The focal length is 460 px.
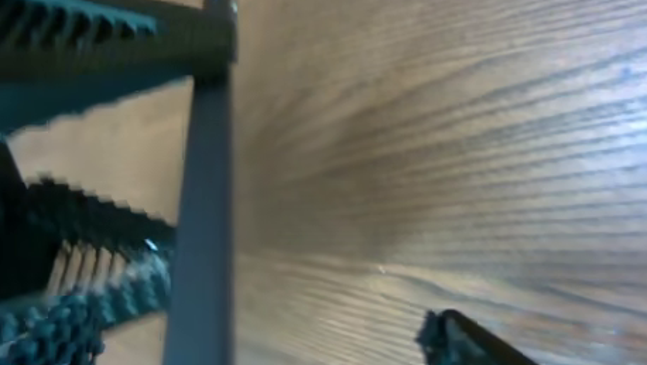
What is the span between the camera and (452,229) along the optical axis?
270 mm

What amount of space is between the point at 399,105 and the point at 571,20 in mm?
98

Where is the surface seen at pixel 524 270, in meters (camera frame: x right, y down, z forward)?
(0.101, 0.045, 0.248)

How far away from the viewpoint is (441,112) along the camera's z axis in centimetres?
27.6

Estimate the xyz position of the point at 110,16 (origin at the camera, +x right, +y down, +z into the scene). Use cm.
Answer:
(-4.4, -3.4, 8.8)

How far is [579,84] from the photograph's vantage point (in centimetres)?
23.6

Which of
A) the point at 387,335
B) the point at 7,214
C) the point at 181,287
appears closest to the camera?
the point at 181,287

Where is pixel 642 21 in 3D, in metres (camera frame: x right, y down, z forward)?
(0.144, -0.074, 0.223)

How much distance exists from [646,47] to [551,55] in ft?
0.123

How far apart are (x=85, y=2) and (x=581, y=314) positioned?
0.802 feet

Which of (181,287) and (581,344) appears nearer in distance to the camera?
(181,287)

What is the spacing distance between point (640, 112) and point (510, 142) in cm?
5.5

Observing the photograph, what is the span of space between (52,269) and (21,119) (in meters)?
0.081

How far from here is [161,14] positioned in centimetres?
8.9

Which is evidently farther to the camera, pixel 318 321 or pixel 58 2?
pixel 318 321

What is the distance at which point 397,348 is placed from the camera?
0.286 m

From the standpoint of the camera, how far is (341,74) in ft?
1.046

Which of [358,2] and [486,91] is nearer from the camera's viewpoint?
[486,91]

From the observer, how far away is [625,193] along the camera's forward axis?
0.225m

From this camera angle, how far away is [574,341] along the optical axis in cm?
23.4

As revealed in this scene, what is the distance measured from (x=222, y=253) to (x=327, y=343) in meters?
0.269

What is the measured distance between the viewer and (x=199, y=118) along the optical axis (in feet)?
0.272

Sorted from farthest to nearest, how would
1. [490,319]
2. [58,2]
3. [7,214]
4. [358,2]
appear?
[358,2]
[490,319]
[7,214]
[58,2]
